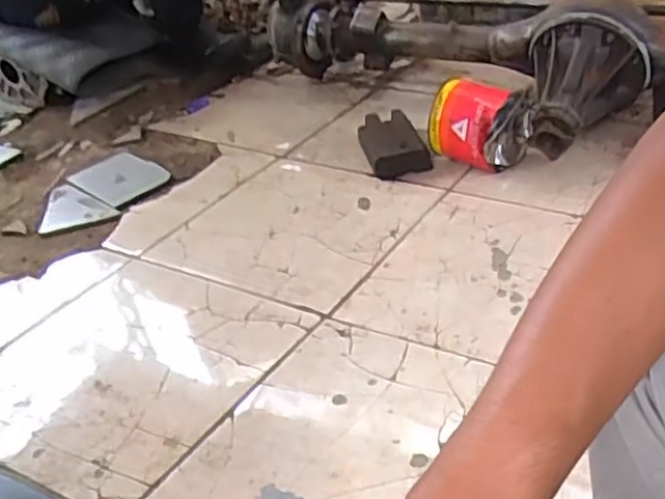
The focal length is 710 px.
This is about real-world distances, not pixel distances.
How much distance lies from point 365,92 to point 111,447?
1179 mm

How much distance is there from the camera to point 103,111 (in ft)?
6.17

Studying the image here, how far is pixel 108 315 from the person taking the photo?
118.3 cm

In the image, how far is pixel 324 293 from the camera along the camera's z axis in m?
1.17

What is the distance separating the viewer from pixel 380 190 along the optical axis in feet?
4.61

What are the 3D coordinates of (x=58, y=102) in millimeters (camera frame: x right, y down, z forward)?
(-661, -361, 1984)

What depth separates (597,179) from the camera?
133.7 cm

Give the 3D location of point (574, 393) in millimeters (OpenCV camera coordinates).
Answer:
(100, 59, 276)

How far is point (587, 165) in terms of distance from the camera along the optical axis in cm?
135.1

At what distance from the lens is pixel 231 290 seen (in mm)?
1203

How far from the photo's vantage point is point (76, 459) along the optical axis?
945 mm

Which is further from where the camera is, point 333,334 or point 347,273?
point 347,273

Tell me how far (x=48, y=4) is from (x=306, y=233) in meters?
0.91

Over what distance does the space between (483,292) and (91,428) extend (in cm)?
57.8

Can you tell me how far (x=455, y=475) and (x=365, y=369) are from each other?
0.71 metres

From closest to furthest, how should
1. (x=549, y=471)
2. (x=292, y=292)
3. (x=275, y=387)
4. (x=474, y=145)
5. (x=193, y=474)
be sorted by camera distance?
(x=549, y=471) → (x=193, y=474) → (x=275, y=387) → (x=292, y=292) → (x=474, y=145)

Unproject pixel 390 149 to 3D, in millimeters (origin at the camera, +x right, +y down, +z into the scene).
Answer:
(123, -199, 1448)

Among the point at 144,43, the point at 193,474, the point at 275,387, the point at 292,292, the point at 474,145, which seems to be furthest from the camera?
the point at 144,43

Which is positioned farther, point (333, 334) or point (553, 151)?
point (553, 151)

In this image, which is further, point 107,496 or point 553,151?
point 553,151

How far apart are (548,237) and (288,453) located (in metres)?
0.61

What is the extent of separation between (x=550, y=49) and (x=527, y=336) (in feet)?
4.19

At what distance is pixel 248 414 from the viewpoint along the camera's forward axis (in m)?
0.96
